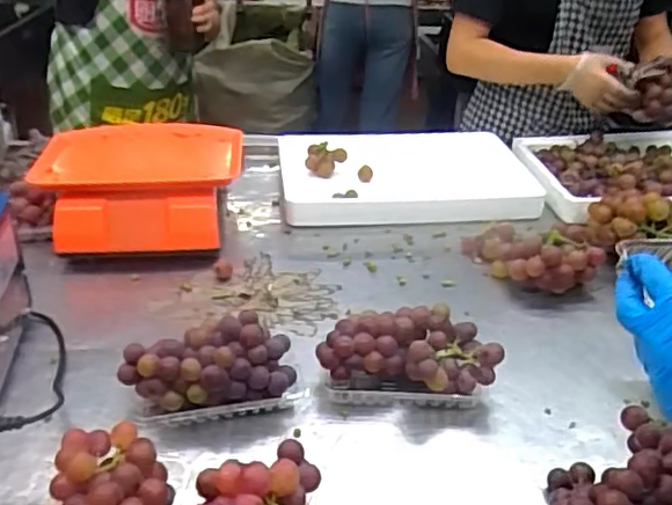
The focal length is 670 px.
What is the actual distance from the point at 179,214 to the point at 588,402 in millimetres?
632

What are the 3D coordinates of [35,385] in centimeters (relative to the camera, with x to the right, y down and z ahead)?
(-35.3, 15.6, 78.9)

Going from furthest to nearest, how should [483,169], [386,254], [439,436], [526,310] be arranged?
[483,169]
[386,254]
[526,310]
[439,436]

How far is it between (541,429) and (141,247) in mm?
646

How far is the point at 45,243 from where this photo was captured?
1.087 meters

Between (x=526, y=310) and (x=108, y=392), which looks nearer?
(x=108, y=392)

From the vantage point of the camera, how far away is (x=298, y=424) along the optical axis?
0.731 m

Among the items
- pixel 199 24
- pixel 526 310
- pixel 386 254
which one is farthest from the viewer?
pixel 199 24

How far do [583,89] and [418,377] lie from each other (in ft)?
2.356

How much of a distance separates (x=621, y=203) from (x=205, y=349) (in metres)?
0.636

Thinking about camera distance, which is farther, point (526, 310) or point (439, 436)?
point (526, 310)

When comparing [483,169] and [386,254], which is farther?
[483,169]

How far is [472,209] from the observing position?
1.124 m

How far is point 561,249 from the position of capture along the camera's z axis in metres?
0.932

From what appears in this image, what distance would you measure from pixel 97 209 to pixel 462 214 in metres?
0.585

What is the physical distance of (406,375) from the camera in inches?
29.82

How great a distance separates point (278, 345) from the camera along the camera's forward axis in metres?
0.753

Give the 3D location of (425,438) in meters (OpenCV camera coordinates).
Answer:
(0.096, 0.199, 0.719)

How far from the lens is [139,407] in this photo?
752 millimetres

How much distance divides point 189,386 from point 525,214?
2.171 feet

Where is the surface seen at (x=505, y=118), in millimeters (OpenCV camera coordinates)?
(347, -274, 1373)

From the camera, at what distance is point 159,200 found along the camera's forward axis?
1.022 meters

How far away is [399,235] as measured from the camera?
111.1 cm
